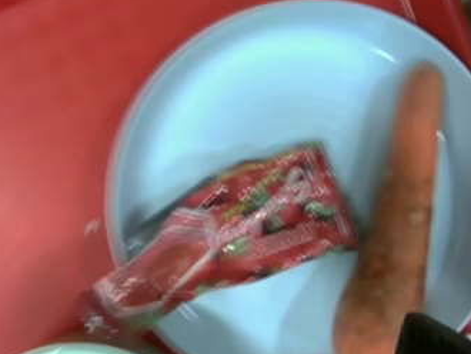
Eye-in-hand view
Question: A vertical line sweeps across the photo from left to right. Which does it reach last, the carrot or the wrapper?
Answer: the carrot

Question: Filling the blank in 'the carrot is to the ___ of the wrapper', which word makes it true, left or right?
Answer: right

